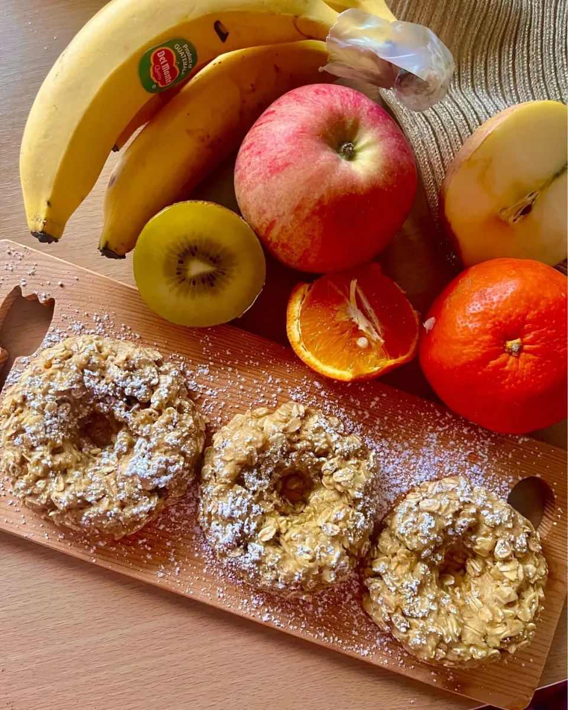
So how far away from us is the whole mandarin orange at pixel (x=500, y=345) in this picture? Answer in metres. Answer in JSON.
=> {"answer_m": 0.310}
Okay, the red apple at pixel (x=325, y=177) versus the spot at (x=87, y=273): which one's closer to the camera? Answer in JSON.
=> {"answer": "red apple at pixel (x=325, y=177)"}
How far from the camera would you say the halved apple at pixel (x=510, y=188) is? Answer in metres. Answer in JSON.
=> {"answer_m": 0.317}
